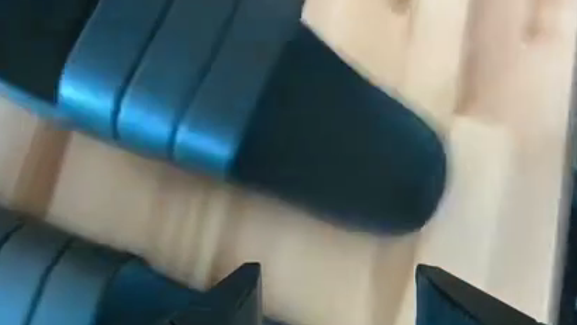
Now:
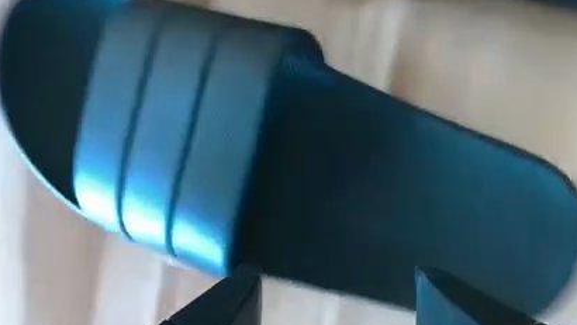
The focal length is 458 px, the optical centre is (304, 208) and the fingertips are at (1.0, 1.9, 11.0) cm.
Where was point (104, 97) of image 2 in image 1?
out of view
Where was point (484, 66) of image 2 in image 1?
[286, 260]
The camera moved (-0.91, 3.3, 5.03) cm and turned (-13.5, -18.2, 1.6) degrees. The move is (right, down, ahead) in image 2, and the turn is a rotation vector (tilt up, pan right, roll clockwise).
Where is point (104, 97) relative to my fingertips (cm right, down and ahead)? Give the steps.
Same point in image 1: out of view, so can't triangulate
Depth by eye: about 15.7 cm
Right of the camera = (x - centre x) * depth / focal length = (104 - 304) * 15.7 / 458 = -6.9 cm
Down from the camera = (y - centre y) * depth / focal length = (97 - 208) * 15.7 / 458 = -3.8 cm
From the fingertips = (right, down, depth) - fingertips = (-6.9, -3.8, 15.7) - (1.0, 1.9, 11.0) = (-7.9, -5.7, 4.7) cm
Would the fingertips close on that exact spot? no
